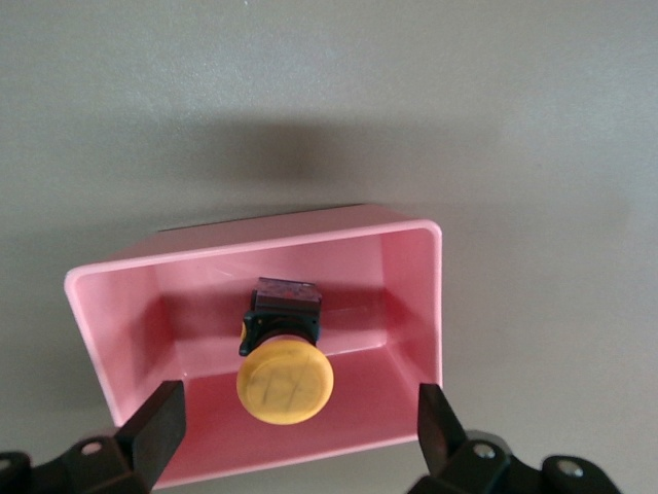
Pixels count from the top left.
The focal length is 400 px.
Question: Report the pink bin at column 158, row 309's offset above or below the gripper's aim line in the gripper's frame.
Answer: 21 mm up

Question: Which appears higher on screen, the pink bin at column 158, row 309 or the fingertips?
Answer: the pink bin at column 158, row 309

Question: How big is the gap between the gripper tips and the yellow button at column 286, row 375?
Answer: 15 mm

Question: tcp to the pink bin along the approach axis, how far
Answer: 54 mm

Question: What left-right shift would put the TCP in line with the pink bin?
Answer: 82 mm left

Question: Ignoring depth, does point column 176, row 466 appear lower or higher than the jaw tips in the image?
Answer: lower

